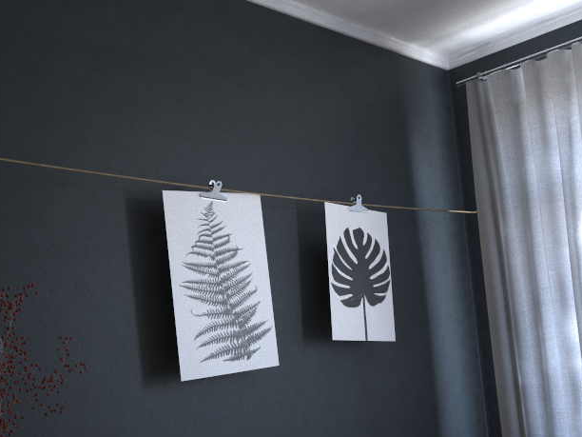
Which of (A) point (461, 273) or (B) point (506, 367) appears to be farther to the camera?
(A) point (461, 273)

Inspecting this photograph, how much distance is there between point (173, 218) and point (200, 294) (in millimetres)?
282

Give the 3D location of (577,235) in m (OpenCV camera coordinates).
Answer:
(1.27, 0.08, 3.79)

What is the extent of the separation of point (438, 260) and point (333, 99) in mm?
977

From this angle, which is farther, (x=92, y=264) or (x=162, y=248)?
(x=162, y=248)

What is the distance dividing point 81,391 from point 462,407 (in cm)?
210

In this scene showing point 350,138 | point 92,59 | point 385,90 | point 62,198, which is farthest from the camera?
point 385,90

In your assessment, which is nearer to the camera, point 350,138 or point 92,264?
point 92,264

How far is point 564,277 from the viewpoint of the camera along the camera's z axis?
381 cm

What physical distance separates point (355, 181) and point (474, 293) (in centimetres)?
98

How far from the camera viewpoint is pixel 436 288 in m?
4.11

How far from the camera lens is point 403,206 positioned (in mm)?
4046

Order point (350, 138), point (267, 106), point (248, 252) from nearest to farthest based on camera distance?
point (248, 252) < point (267, 106) < point (350, 138)

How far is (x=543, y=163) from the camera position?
12.8 ft

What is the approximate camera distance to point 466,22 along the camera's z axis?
13.4ft

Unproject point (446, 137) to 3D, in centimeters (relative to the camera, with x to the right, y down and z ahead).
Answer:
(80, -42, 442)

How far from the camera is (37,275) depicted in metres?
2.62

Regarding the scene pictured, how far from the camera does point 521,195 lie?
3.97m

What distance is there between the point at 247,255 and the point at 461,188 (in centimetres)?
168

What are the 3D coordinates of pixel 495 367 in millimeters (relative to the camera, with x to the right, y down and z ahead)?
(962, 702, 3962)

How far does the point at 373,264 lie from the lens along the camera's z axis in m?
3.63

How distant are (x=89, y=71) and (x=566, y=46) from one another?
2.17m

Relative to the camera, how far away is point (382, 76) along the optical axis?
13.5 ft
